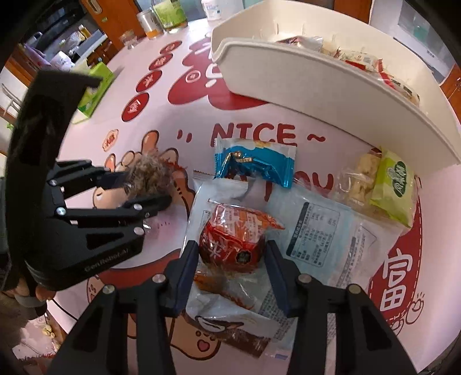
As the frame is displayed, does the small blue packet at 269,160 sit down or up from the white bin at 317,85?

down

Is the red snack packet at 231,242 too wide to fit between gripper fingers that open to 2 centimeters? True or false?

true

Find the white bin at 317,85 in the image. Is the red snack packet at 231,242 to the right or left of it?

left

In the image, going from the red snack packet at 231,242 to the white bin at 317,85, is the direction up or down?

up

